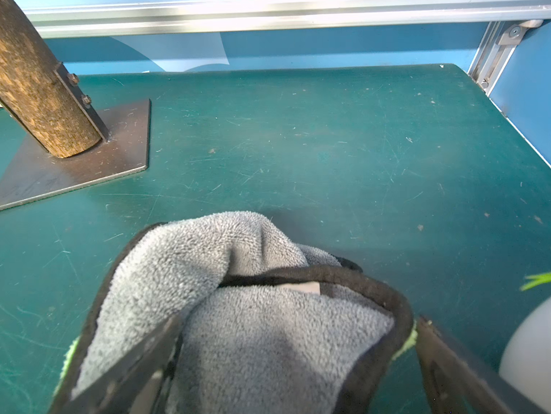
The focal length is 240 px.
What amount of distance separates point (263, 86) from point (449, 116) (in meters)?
0.258

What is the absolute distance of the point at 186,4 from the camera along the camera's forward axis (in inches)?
13.09

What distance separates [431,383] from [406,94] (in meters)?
0.343

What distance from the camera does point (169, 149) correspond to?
28.9cm

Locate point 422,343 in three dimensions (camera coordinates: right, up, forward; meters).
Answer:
(0.052, -0.045, 0.083)

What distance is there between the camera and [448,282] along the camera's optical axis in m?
0.165

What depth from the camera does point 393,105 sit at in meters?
0.309

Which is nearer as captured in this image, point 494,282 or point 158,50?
point 494,282

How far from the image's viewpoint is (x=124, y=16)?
336 millimetres

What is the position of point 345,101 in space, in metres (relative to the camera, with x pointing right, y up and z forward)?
(0.098, 0.136, 0.325)

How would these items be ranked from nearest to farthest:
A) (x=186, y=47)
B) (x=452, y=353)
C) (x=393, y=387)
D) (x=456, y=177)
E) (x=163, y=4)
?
(x=452, y=353)
(x=393, y=387)
(x=456, y=177)
(x=163, y=4)
(x=186, y=47)

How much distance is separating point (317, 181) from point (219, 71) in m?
0.291

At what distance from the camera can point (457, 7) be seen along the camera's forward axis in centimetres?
27.9

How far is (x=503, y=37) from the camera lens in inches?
11.65

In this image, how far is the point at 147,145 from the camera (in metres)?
0.291

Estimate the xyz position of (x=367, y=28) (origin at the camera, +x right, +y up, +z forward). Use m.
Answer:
(0.137, 0.246, 0.342)

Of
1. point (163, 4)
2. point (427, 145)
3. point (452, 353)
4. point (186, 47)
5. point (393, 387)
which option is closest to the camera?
point (452, 353)

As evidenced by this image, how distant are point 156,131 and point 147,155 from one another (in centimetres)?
4.3

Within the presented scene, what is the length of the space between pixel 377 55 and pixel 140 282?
42.8 cm

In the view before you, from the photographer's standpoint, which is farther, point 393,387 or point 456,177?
point 456,177

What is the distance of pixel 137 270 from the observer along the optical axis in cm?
10.3

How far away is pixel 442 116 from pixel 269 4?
0.259 m
